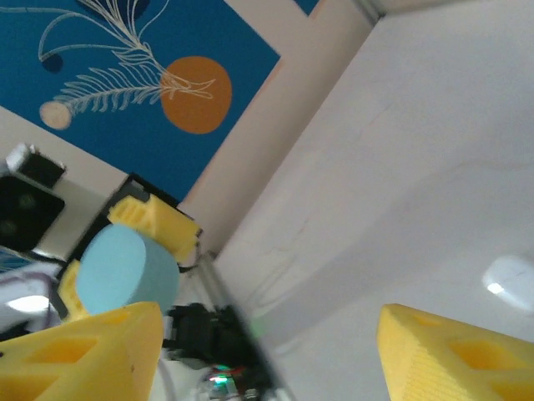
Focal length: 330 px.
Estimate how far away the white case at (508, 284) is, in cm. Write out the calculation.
Physical size ≈ 5.1 cm
Opposite edges: (508, 256), (508, 304)
Apparent size = 304 − 256 = 48 px
Depth = focal length × physical size ÷ apparent size = 330 × 5.1 ÷ 48 = 35.1 cm
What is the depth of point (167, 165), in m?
0.734
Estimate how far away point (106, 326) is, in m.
0.074
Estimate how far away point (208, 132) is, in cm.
74.6
